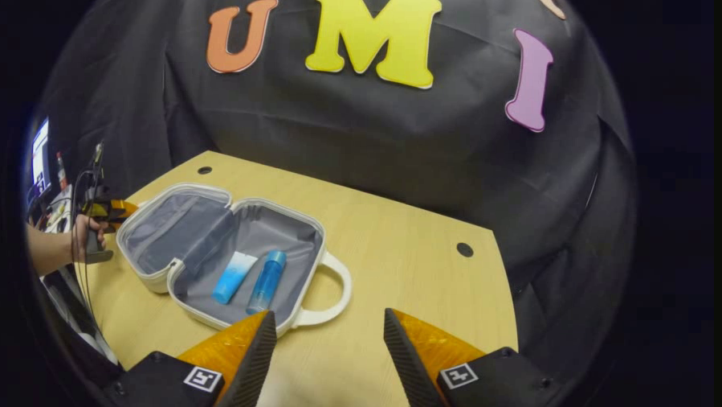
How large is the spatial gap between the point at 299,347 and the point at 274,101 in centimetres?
70.7

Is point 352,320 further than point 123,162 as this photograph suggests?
No

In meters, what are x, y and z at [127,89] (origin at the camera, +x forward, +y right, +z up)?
(0.522, -0.736, 0.457)

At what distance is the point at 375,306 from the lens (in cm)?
42.8

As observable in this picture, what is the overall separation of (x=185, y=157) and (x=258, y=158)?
0.26m

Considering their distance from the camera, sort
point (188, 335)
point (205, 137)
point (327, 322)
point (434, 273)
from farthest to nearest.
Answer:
point (205, 137) > point (434, 273) > point (327, 322) > point (188, 335)

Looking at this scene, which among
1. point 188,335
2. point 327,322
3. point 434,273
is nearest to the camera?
point 188,335

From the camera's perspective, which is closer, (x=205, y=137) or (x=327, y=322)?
(x=327, y=322)

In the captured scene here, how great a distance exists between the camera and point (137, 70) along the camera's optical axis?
508 mm

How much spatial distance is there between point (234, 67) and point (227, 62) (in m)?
0.03

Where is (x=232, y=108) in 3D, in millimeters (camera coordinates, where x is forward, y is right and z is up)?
(691, -379, 338)

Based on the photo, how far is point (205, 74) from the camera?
608mm

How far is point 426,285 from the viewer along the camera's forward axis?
0.49 meters

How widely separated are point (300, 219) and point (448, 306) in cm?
33.6

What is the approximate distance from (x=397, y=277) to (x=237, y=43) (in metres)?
0.82

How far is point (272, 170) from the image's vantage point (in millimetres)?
766

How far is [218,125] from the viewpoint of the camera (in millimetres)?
704

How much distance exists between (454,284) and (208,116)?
847mm

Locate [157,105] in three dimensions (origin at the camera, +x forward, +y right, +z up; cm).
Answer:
(60.0, -63.1, 37.9)

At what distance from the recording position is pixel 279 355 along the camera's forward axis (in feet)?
1.01

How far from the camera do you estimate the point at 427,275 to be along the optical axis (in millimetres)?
520

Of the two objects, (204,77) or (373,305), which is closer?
(373,305)

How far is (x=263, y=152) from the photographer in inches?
30.58
